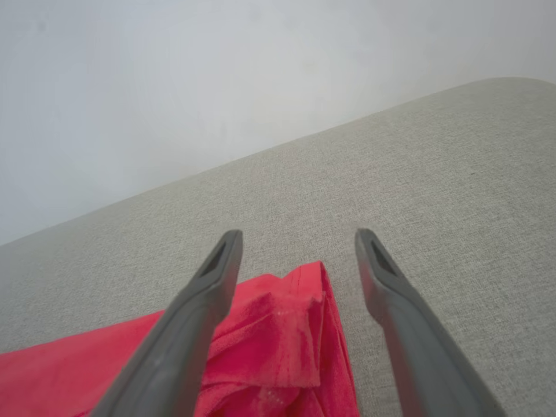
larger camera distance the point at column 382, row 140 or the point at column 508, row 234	point at column 382, row 140
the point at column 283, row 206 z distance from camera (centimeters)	25.6
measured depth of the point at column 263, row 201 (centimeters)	27.4
